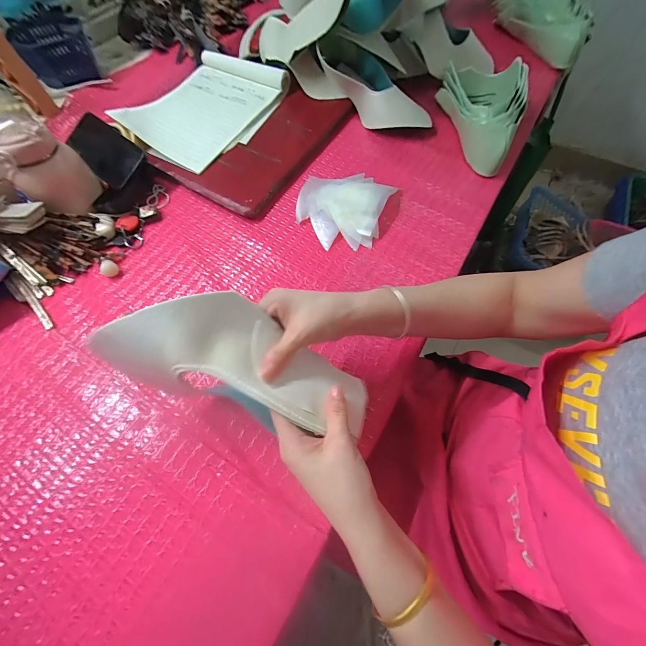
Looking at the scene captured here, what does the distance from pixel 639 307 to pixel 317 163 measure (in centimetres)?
49.4

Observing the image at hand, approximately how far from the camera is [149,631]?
0.872 feet

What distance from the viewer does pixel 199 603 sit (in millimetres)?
274

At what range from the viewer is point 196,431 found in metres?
0.336

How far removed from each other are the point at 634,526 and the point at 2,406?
596mm

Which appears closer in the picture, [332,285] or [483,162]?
[332,285]

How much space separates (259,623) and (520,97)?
75.9 centimetres

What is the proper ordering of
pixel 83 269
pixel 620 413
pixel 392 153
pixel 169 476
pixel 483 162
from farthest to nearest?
pixel 392 153, pixel 483 162, pixel 83 269, pixel 169 476, pixel 620 413

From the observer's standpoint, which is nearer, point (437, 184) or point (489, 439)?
point (489, 439)

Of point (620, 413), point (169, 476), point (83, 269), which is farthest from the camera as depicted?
point (83, 269)

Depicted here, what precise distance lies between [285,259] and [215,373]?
0.248m

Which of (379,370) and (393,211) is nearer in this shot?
(379,370)

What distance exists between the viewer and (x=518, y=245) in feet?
3.686

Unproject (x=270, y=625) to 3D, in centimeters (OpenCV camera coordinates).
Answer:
(-4.7, 26.8, 26.3)

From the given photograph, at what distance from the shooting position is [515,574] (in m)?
0.258

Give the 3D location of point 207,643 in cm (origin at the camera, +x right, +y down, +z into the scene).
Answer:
(-10.1, 28.1, 26.0)

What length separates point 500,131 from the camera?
1.513ft

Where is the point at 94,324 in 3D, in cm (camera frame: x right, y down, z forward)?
(-30.9, 0.2, 40.1)

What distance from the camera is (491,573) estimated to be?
12.49 inches

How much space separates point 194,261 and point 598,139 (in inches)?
70.56

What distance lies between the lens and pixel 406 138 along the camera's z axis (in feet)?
1.812

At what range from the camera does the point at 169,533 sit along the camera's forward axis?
0.976 ft

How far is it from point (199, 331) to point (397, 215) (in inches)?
14.64
